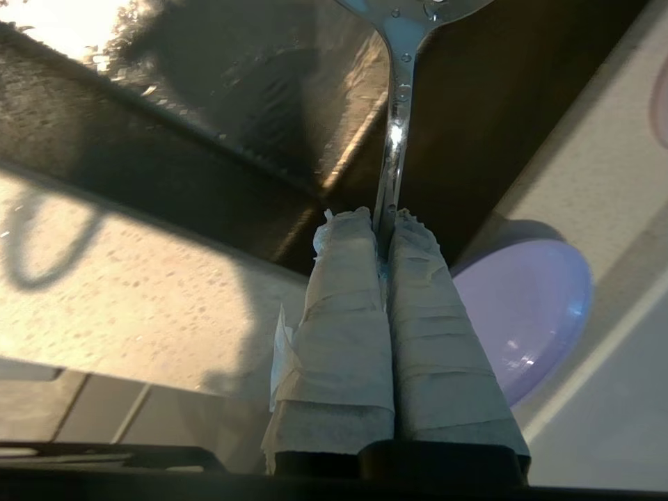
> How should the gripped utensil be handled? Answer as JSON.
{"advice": "Hold it firmly by the handle, as it is wet and may slip"}
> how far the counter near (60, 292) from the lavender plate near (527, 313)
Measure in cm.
35.8 cm.
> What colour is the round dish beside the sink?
Light purple
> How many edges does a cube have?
12 edges
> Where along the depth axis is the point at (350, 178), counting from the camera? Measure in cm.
50.2 cm.
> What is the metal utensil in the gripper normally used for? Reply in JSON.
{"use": "stirring or serving food"}
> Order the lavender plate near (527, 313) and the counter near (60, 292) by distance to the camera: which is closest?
The counter.
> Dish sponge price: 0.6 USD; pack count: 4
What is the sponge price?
0.6 USD
